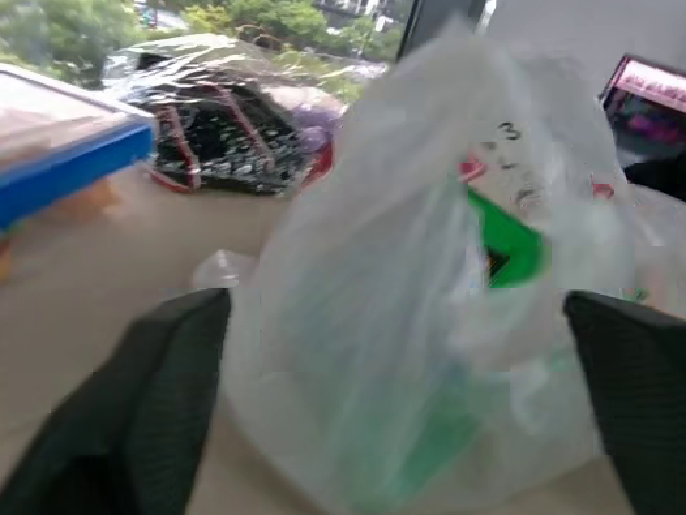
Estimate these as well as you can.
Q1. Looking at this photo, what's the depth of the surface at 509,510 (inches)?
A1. Approximately 9.1 inches.

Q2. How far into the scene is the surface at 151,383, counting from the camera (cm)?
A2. It's about 6.6 centimetres away.

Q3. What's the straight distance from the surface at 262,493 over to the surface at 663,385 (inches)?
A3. approx 7.1 inches

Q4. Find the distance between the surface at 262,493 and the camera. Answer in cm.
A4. The surface at 262,493 sits about 21.3 centimetres away.

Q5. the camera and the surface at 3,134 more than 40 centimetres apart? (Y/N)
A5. N

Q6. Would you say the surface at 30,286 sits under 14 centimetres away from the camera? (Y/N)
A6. N

